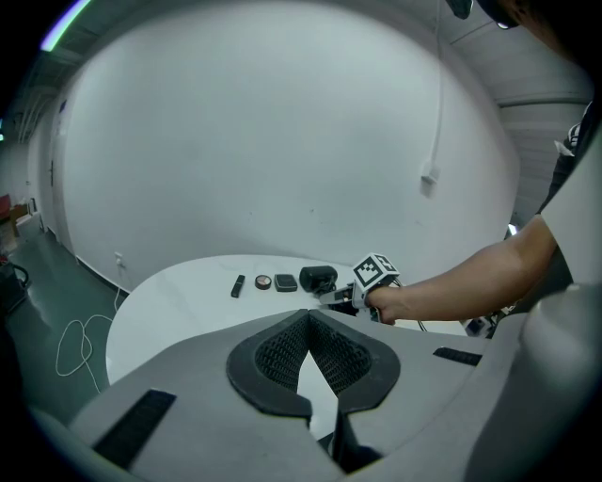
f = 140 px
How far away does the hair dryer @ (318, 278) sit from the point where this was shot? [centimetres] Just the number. 42.1
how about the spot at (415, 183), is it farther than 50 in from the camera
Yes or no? No
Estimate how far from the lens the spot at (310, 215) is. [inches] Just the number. 22.8
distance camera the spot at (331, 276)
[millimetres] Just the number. 446
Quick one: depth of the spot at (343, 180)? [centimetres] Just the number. 53.7
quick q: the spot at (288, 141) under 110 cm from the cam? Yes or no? Yes
